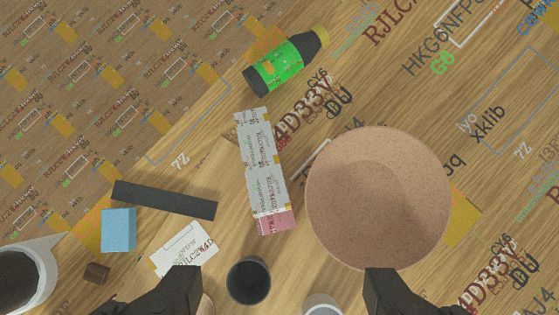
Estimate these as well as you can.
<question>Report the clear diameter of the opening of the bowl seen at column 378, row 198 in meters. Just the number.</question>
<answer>0.18</answer>
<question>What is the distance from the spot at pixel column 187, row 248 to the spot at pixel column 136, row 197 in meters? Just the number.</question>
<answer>0.10</answer>
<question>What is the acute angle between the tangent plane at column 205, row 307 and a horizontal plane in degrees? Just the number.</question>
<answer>0</answer>
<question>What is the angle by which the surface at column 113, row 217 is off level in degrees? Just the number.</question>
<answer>0</answer>
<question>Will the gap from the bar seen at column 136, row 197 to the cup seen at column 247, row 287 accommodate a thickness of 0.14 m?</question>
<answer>no</answer>
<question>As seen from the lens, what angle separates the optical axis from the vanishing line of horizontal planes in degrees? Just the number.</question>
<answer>85</answer>
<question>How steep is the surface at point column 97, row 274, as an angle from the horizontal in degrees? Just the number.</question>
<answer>1</answer>
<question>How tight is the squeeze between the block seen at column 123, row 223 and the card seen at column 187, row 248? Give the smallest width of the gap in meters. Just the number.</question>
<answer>0.02</answer>
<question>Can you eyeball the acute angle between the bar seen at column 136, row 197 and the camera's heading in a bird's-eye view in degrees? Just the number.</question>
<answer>76</answer>
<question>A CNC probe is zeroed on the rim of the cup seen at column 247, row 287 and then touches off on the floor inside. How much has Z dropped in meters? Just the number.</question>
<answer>0.04</answer>
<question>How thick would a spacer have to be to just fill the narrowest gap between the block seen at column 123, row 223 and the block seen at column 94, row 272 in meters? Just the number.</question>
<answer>0.02</answer>
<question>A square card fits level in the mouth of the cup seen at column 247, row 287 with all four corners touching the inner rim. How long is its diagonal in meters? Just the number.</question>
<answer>0.05</answer>
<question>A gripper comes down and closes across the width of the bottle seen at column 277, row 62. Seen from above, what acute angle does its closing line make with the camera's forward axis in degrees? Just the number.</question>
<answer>36</answer>
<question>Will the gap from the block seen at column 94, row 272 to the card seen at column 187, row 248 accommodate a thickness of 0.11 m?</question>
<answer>no</answer>
